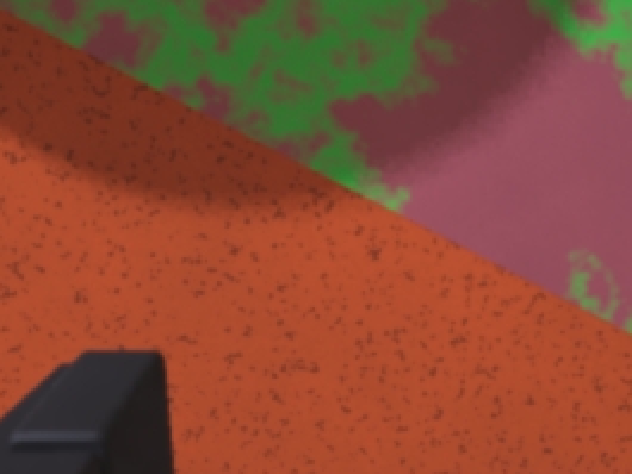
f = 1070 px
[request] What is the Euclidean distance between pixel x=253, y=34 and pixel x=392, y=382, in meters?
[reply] 0.065 meters
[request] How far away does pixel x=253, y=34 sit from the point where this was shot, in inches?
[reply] 6.9 inches
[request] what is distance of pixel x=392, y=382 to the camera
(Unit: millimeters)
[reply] 194 millimeters
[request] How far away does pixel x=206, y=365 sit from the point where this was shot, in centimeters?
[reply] 19.8 centimeters
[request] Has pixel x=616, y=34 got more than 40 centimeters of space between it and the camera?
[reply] no
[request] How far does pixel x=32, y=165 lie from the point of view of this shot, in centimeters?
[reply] 18.9 centimeters
